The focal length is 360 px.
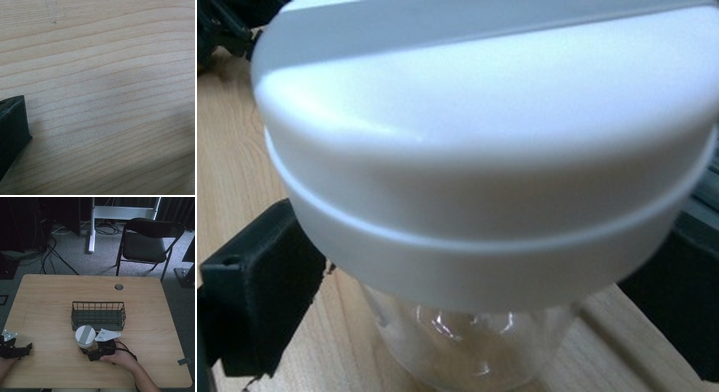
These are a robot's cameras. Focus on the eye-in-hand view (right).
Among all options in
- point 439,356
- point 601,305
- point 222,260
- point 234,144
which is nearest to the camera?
point 222,260

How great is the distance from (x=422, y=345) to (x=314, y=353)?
4.3 cm

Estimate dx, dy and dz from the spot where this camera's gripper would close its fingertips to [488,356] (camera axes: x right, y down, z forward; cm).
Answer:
(1.0, 4.8, 0.8)

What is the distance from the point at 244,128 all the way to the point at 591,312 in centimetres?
23.9

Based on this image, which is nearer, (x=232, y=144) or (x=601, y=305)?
(x=601, y=305)

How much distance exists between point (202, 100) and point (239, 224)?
5.95 inches

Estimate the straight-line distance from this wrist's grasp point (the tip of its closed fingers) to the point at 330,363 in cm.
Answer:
7.7

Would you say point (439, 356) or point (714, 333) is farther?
point (439, 356)

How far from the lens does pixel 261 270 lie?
62mm

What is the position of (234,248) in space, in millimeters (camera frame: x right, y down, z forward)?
(-42, 10, 63)

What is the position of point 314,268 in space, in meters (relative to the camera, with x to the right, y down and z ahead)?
(-0.034, 0.017, 0.082)

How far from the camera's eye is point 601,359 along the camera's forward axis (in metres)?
0.13

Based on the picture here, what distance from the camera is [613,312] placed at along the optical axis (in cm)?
14.5

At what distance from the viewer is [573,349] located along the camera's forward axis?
13.5 cm

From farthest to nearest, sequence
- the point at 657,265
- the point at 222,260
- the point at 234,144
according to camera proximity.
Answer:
1. the point at 234,144
2. the point at 657,265
3. the point at 222,260

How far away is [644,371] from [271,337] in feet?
0.41

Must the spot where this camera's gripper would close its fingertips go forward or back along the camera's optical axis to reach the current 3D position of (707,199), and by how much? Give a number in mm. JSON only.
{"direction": "forward", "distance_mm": 42}

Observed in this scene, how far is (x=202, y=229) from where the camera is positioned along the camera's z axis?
17.5 centimetres

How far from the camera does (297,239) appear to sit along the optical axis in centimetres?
7.4

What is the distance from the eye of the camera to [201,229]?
175 mm

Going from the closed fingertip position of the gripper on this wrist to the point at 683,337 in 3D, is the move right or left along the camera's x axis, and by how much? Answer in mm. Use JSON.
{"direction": "right", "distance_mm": 45}

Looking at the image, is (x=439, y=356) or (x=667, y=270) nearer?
(x=667, y=270)

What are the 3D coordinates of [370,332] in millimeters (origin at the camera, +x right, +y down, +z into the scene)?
(-35, 54, 138)

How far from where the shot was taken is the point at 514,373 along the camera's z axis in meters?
0.13

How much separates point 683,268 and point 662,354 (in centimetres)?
8.0

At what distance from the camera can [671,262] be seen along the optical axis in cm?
7.6

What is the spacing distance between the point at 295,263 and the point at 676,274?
0.08 meters
